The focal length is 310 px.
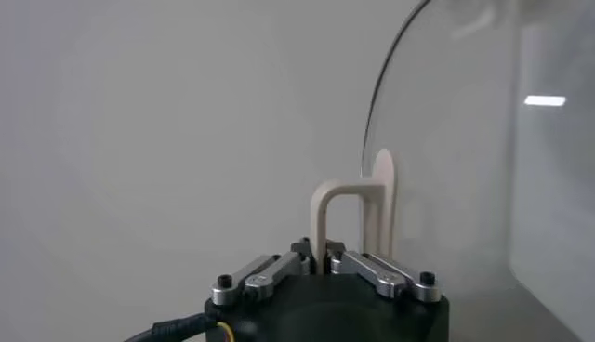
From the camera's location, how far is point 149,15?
0.576 meters

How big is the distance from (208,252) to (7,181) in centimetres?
49.1

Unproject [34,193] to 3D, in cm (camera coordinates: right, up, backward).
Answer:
(-60.3, -4.1, -69.6)

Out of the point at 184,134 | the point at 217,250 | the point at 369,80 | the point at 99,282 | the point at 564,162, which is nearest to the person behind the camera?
the point at 564,162

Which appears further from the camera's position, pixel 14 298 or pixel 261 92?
pixel 14 298

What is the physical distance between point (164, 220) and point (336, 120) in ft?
1.413

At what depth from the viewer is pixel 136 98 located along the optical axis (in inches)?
24.26

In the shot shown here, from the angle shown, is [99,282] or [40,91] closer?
[40,91]

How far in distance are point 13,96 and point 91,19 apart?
0.249 meters

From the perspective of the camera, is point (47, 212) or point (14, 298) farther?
point (14, 298)

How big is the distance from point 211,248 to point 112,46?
0.458 m

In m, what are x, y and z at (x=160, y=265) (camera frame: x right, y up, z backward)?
(-0.317, -0.206, -0.704)

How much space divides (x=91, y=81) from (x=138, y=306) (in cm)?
52.3

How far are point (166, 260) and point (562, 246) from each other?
2.408ft

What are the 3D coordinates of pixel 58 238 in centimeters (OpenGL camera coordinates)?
(-56.6, -14.7, -71.7)

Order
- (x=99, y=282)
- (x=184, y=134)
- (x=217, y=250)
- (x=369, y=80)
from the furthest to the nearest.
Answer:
(x=99, y=282) → (x=217, y=250) → (x=184, y=134) → (x=369, y=80)

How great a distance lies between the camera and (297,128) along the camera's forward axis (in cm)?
59.2

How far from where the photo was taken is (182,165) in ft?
2.098

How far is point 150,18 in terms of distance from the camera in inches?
22.71

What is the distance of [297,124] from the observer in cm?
59.1

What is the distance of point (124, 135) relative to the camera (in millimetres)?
638

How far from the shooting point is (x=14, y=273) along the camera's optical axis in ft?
2.470

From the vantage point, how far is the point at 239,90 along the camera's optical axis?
58.8cm
